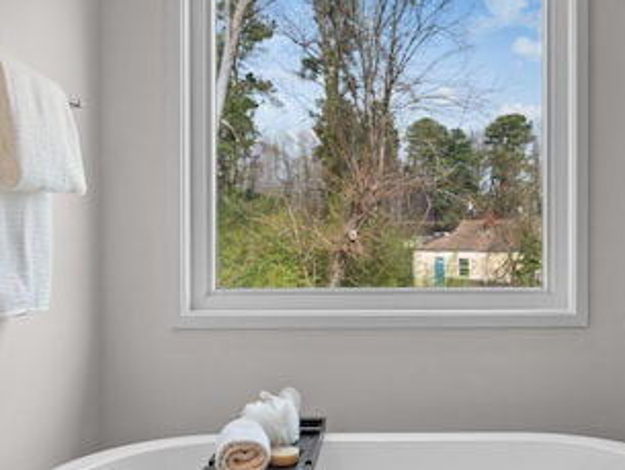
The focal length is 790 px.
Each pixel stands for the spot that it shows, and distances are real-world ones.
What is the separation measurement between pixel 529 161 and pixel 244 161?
2.99ft

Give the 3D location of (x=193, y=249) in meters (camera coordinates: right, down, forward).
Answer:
(-0.36, 0.05, 2.53)

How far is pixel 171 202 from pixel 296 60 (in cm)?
60

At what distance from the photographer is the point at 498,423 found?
7.59ft

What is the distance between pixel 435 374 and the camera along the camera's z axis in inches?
92.2

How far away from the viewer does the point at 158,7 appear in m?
2.47

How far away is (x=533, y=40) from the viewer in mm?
2476

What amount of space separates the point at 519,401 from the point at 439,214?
0.64 m

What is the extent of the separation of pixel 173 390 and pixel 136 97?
35.0 inches

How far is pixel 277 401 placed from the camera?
2.07 meters

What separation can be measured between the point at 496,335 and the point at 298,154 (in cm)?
85

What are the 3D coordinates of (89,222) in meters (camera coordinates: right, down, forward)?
(-0.63, -0.03, 2.37)

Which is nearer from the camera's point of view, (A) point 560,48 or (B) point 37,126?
(B) point 37,126

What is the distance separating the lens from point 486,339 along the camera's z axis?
2332 mm

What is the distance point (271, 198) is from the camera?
8.43 feet

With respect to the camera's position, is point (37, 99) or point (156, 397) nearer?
point (37, 99)

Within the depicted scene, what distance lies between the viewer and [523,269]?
2.45 m

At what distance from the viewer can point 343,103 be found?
8.37 feet

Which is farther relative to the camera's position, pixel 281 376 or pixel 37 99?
pixel 281 376

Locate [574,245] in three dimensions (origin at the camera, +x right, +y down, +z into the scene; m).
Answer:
(0.80, 0.03, 2.32)

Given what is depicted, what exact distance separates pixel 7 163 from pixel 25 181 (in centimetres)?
5
